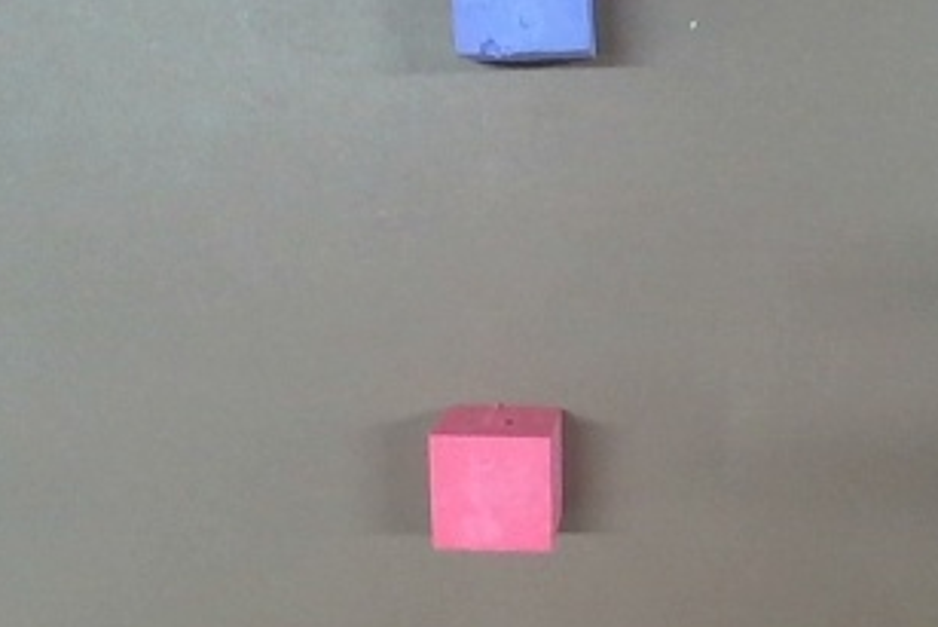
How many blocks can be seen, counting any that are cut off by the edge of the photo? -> Two blocks
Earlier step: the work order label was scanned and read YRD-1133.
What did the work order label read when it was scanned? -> The work order label read YRD-1133.
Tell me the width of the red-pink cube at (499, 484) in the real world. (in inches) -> 2.6 inches.
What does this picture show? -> It shows a pink cube and a partly visible blue block on a plain grey-brown surface.
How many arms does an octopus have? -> An octopus has eight arms.
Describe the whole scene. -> A pinkish-red cube sits on a plain grey-brown surface in the lower part of the view. A blue block is partly visible at the top edge, and the rest of the surface is mostly empty.
